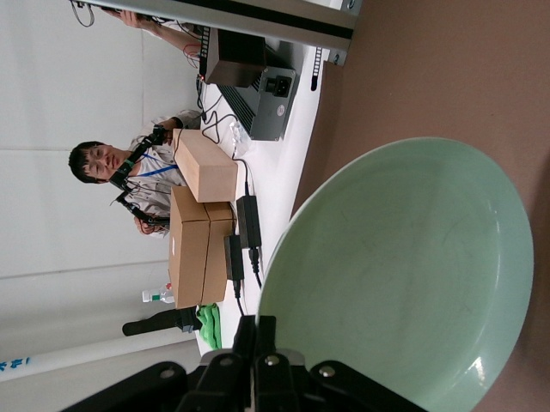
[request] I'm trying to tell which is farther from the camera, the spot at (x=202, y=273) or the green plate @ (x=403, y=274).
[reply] the spot at (x=202, y=273)
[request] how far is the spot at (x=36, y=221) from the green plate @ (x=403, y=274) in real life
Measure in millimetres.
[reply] 2315 millimetres
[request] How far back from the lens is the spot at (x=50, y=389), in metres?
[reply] 2.066 metres
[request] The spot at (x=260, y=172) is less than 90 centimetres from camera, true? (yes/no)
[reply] yes
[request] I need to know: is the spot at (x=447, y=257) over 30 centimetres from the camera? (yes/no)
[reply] no
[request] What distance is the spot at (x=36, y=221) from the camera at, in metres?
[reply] 1.950 metres
